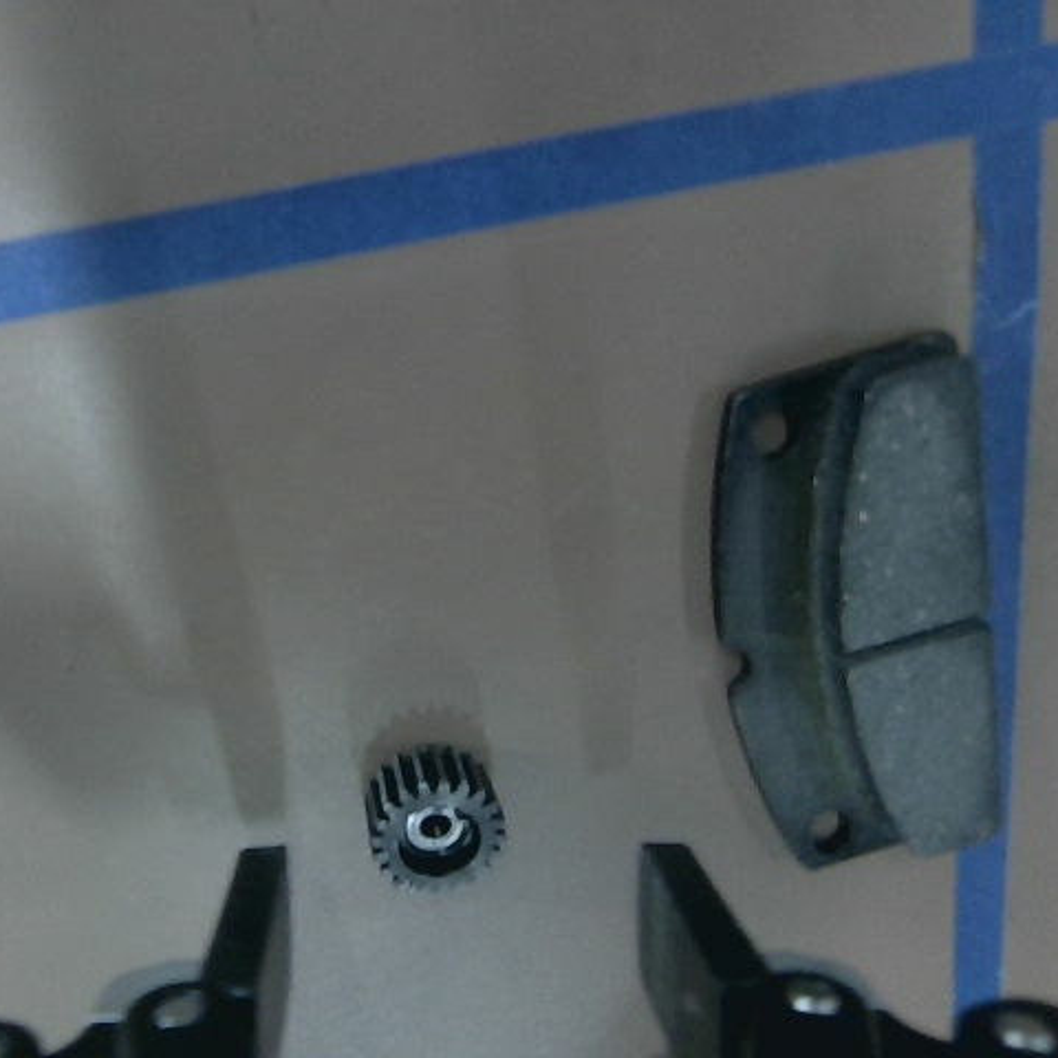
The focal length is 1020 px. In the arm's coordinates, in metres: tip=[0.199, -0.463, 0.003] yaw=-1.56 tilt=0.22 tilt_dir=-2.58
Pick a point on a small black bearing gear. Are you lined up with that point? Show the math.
Small black bearing gear: pixel (433, 805)
Spot straight below the gripper: (457, 885)
Offset right in the image ≈ -0.004 m
Offset up in the image ≈ 0.014 m
Image right, in the arm's axes = (cos(yaw), sin(yaw)) = (cos(-1.56), sin(-1.56)) = (0.011, -1.000)
Image up, in the arm's axes = (-sin(yaw), cos(yaw)) = (1.000, 0.011)
Move = offset right × image right + offset up × image up = -0.004 × (0.011, -1.000) + 0.014 × (1.000, 0.011) = (0.014, 0.004) m
Goal = tip + move = (0.199, -0.463) + (0.014, 0.004) = (0.213, -0.459) m
Length of the move = √(0.014² + 0.004²) = 0.015 m
Lined up (within 0.02 m)? 0.015 < 0.02, so yes
